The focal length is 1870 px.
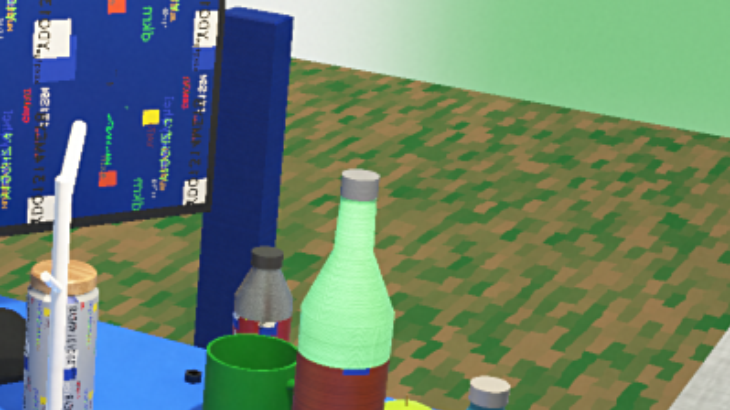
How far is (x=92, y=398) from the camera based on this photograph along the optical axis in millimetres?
1687

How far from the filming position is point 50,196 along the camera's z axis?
1.823 metres

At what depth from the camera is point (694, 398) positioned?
0.693 metres

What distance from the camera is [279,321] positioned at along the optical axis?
175.0 cm

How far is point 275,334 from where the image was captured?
1.752 metres

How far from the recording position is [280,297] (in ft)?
5.734
